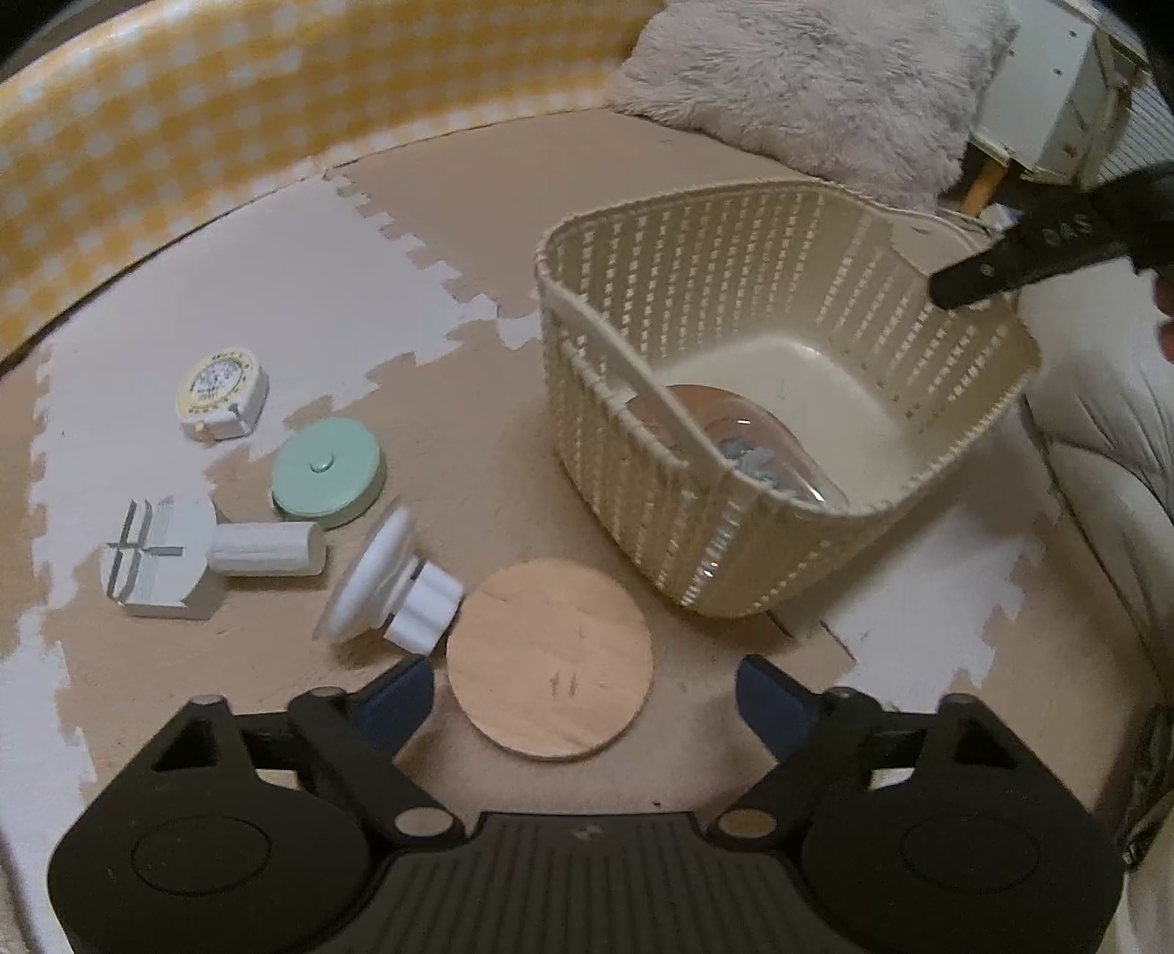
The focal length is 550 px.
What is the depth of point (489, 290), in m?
0.28
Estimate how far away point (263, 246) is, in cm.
30.3
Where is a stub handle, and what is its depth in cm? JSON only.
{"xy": [199, 555], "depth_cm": 17.2}
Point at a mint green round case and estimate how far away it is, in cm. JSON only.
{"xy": [329, 472], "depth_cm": 20.1}
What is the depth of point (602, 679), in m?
0.17
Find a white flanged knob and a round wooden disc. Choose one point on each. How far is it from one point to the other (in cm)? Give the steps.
White flanged knob: at (389, 580), depth: about 16.0 cm
Round wooden disc: at (549, 657), depth: about 17.0 cm
Difference across the image: about 5.4 cm
Depth difference = 17.0 - 16.0 = 1.0 cm
Total distance = sqrt(difference across the image^2 + depth difference^2) = sqrt(5.4^2 + 1.0^2) = 5.5 cm
